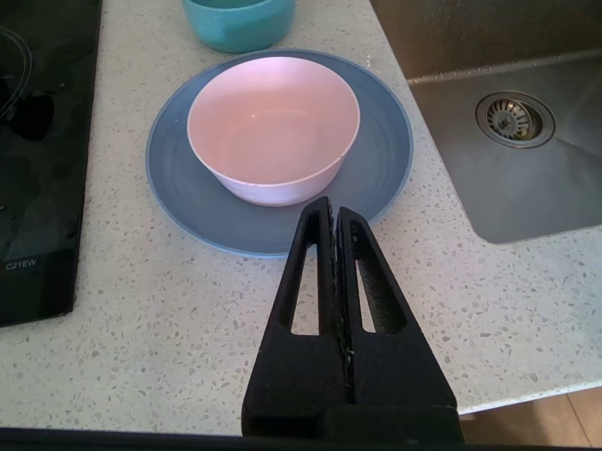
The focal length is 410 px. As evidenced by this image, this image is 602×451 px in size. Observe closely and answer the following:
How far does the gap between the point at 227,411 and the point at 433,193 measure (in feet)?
0.648

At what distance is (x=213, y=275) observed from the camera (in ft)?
0.881

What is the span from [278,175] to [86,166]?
0.521 feet

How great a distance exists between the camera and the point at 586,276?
261 mm

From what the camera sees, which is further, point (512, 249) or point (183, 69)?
point (183, 69)

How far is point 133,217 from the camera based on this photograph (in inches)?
11.47

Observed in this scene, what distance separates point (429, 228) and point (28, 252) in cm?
27.7

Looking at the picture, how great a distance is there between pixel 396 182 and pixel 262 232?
0.309 feet

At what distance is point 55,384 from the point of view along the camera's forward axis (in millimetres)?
237

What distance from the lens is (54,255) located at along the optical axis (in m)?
0.273

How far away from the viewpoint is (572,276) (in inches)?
10.29

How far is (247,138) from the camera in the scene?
297mm

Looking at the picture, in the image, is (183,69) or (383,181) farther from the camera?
(183,69)

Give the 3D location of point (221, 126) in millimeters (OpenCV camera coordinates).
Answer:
(-58, -72, 292)

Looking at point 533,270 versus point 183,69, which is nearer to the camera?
point 533,270

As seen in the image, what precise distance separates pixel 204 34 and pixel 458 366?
0.338m

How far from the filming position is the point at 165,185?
10.62 inches

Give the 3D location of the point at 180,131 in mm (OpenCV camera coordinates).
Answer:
(-91, -72, 307)

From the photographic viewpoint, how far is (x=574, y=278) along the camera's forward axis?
0.261m

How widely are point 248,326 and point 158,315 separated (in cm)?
5.8

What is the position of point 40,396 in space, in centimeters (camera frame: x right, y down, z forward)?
(-15.5, 10.1, 23.4)
